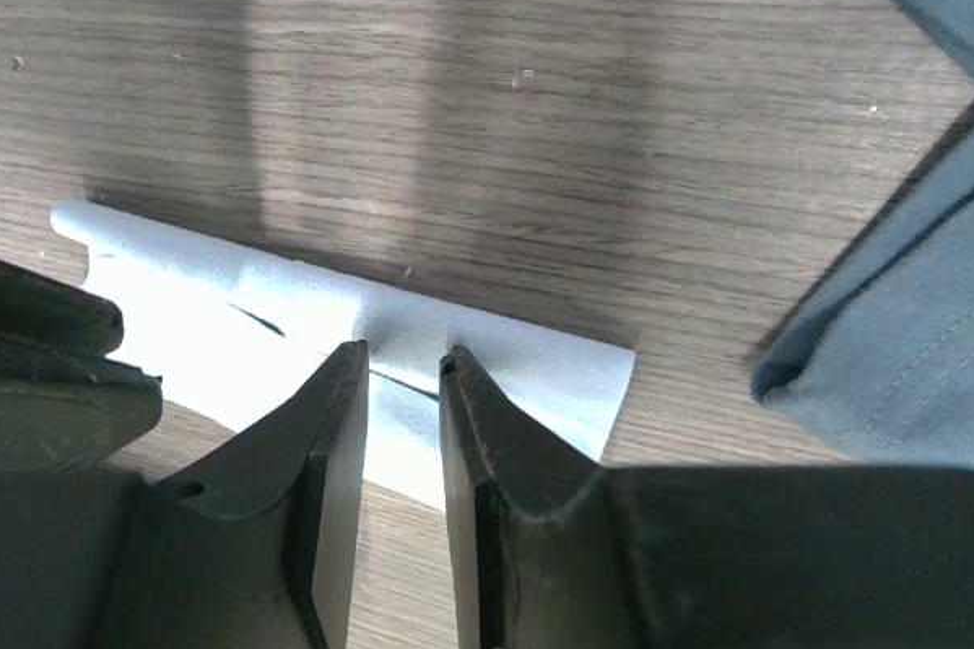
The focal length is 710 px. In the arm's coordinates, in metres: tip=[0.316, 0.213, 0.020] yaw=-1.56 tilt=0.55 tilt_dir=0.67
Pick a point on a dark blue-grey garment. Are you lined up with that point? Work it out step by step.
Dark blue-grey garment: pixel (935, 363)
Spot straight below the gripper: (407, 346)
Offset right in the image ≈ 0.095 m
Offset up in the image ≈ 0.017 m (measured parallel to the ground, though from here the point appears below the landing spot)
Image right, in the arm's axes = (cos(yaw), sin(yaw)) = (cos(-1.56), sin(-1.56)) = (0.011, -1.000)
Image up, in the arm's axes = (-sin(yaw), cos(yaw)) = (1.000, 0.011)
Move = offset right × image right + offset up × image up = 0.095 × (0.011, -1.000) + 0.017 × (1.000, 0.011) = (0.018, -0.095) m
New position = tip + move = (0.316, 0.213) + (0.018, -0.095) = (0.334, 0.118) m
Length of the move = √(0.018² + (-0.095)²) = 0.097 m
Lined up (within 0.02 m)? 0.097 ≥ 0.02, so no
